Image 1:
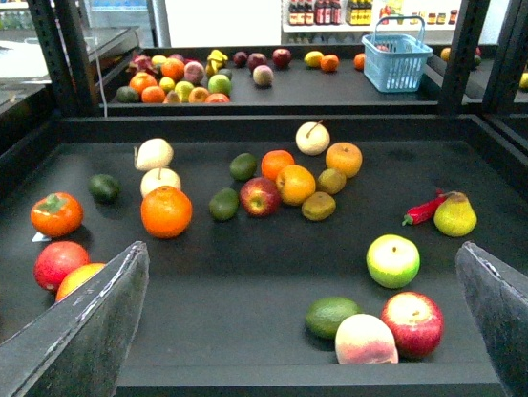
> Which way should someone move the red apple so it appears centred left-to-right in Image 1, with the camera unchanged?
left
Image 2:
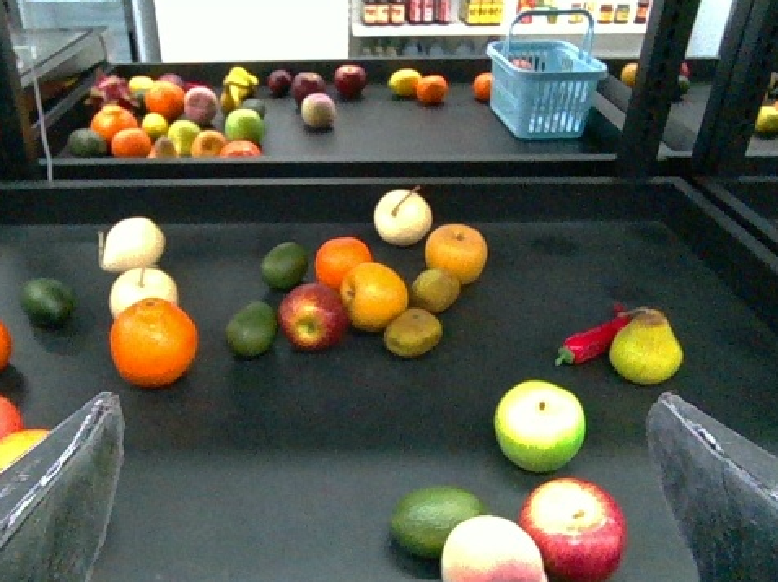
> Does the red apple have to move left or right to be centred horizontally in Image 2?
left
